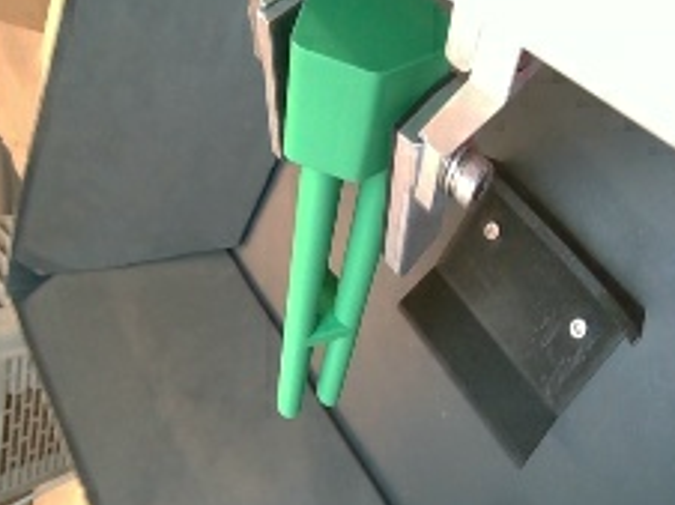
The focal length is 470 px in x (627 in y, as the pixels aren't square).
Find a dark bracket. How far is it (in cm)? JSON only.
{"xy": [512, 312], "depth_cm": 33.6}
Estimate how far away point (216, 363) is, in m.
0.46
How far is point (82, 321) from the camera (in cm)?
47.9
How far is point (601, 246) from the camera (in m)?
0.31
